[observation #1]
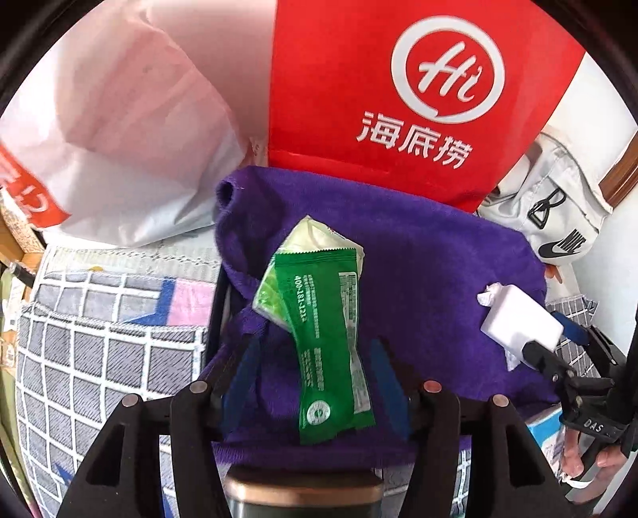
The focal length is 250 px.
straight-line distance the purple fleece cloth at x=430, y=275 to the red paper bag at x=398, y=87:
0.160 m.
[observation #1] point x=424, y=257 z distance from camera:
0.215 m.
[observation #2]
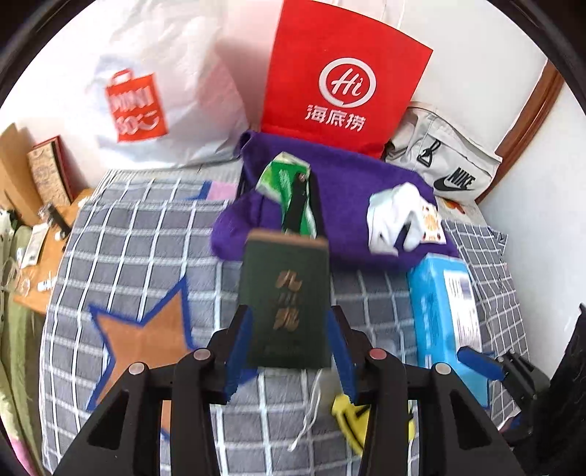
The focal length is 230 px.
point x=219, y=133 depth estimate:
0.272 m.
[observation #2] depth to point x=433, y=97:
0.341 m.
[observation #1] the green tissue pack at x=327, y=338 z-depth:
0.142 m.
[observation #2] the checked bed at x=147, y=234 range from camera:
0.241 m.
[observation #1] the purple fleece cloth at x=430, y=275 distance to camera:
0.208 m.
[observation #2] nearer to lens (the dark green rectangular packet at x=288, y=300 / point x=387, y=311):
The dark green rectangular packet at x=288, y=300.
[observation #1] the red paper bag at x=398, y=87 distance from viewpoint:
0.117 m.
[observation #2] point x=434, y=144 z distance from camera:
0.334 m.
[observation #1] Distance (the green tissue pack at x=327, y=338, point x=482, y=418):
0.097 m.
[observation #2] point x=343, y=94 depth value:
0.265 m.
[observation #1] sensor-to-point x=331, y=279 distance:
0.150 m.
